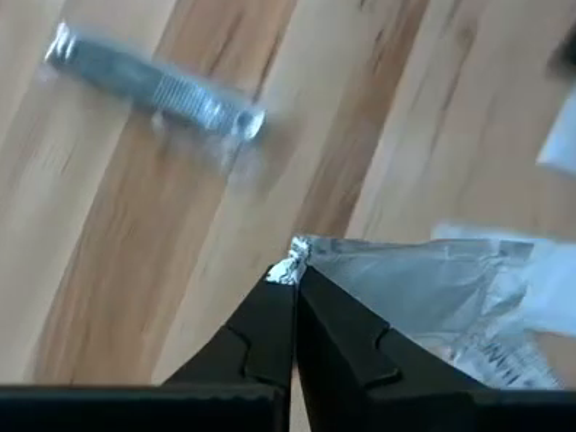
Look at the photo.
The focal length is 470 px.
Operator: The surface at <541, 58> from the surface at <502, 319>, distance? No need to be exact.
Robot: 0.09 meters
Operator: The surface at <117, 346> from the surface at <226, 122>, distance? No need to be exact.
Robot: 0.09 meters
Operator: The surface at <553, 364> from the surface at <210, 125>, distance? No need to be exact.
Robot: 0.13 meters
Operator: Tell me how far into the scene the surface at <553, 364> sits, measured from the camera. No need to be exact.
Robot: 0.15 meters
Operator: Distance of the surface at <226, 122> from the lens? No need to be exact.
Robot: 0.16 meters
Operator: What depth would a depth sensor at the camera report for the surface at <210, 125>? No need to be exact.
Robot: 0.16 meters
Operator: What is the depth value of the surface at <502, 319>? No need to be exact.
Robot: 0.15 meters
